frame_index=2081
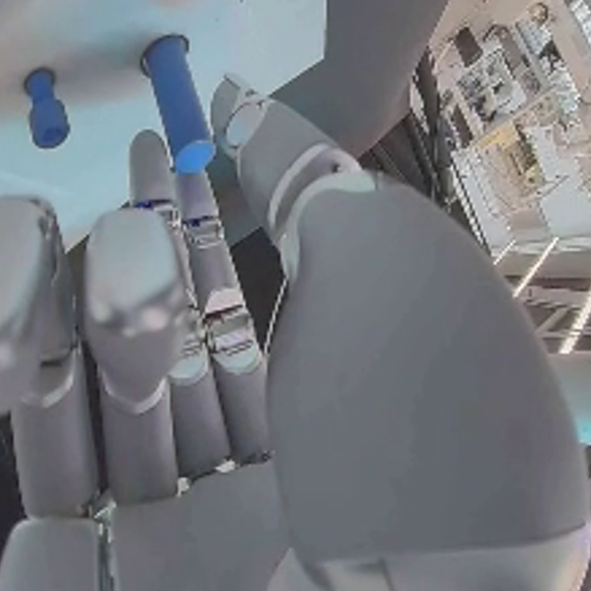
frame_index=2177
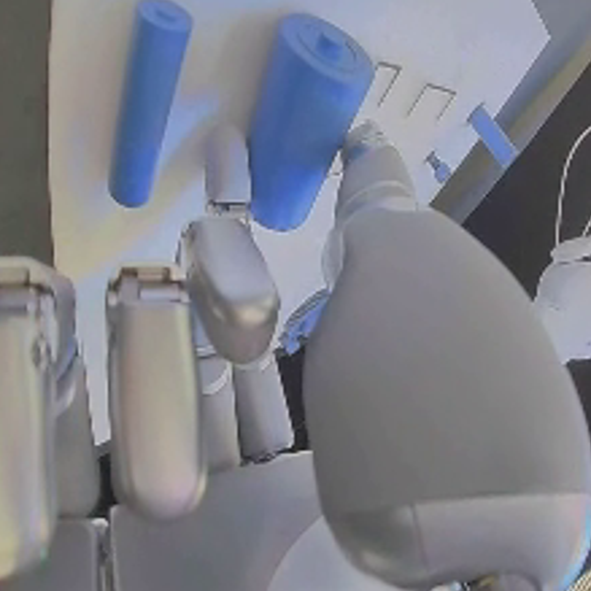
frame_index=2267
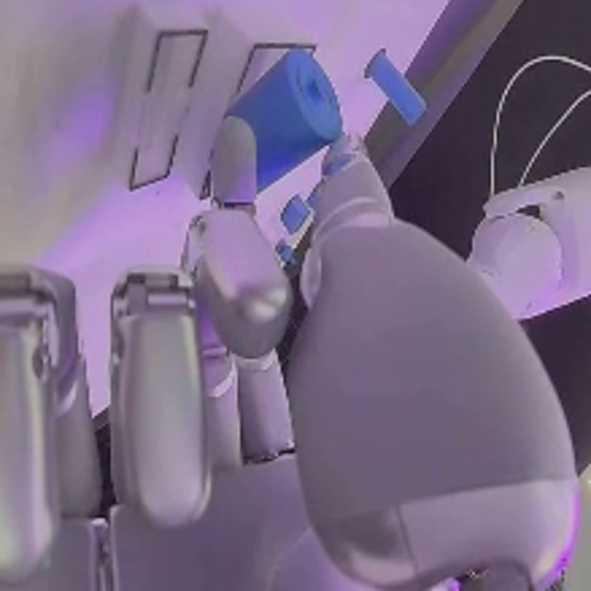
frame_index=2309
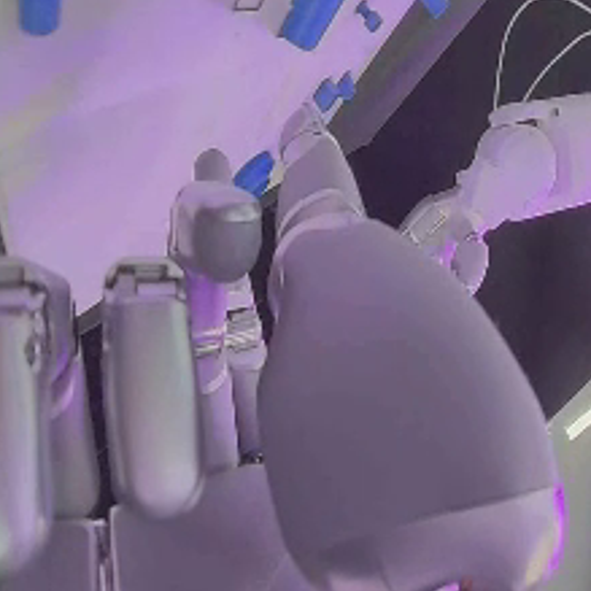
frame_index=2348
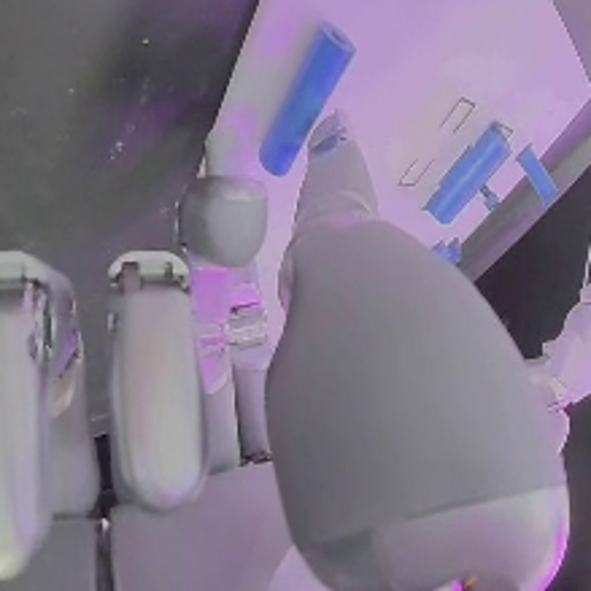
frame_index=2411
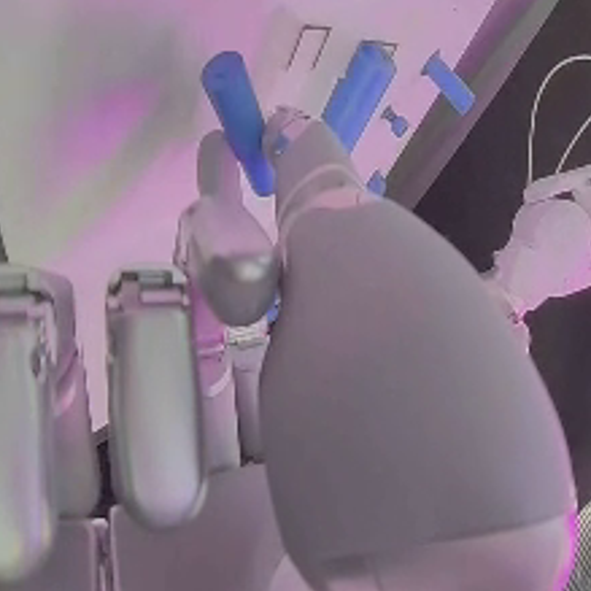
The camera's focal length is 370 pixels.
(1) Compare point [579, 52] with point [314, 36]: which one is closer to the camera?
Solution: Point [314, 36] is closest.
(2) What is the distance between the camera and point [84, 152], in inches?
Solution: 4.4 inches or so.
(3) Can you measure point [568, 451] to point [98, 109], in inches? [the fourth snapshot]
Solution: I get 104.6 inches.
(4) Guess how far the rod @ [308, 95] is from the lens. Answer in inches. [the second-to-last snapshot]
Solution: The depth is 4.6 inches.
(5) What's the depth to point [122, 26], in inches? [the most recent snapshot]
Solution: It's roughly 3.5 inches from the lens.
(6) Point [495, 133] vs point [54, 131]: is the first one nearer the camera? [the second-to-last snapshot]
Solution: Nope
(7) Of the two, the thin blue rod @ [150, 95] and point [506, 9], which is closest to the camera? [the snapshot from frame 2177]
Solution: The thin blue rod @ [150, 95], it seems.
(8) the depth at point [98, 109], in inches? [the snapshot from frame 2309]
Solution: 5.9 inches, roughly.
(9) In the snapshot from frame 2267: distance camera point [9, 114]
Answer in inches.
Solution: Its depth is about 3.1 inches.
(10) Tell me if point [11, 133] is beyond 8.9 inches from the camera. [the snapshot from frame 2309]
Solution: Nope
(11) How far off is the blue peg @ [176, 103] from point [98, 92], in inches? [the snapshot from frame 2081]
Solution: 1.6 inches
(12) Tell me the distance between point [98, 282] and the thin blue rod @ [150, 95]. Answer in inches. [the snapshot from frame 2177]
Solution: Around 3.5 inches, point to point.
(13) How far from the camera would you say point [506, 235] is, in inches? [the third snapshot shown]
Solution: Roughly 12.6 inches.
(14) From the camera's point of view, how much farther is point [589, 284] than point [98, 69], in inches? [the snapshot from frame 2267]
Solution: 8.7 inches farther.
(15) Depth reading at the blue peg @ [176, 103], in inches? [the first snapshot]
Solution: It's roughly 4.7 inches from the lens.
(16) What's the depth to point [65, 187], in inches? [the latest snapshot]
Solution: Around 4.6 inches.
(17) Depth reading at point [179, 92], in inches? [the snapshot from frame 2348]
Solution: Roughly 4.4 inches from the viewpoint.
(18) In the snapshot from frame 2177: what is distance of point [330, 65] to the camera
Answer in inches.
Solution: Looks like 3.8 inches.
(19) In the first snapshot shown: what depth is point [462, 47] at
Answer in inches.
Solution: I'd estimate 99.6 inches.
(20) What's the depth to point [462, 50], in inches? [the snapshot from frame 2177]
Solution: Depth: 7.3 inches.
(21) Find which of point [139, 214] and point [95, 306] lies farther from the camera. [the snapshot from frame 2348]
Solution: Probably point [95, 306].
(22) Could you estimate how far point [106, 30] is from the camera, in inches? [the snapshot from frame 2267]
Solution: Approximately 3.4 inches.
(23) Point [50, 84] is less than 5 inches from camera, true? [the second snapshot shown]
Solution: Yep
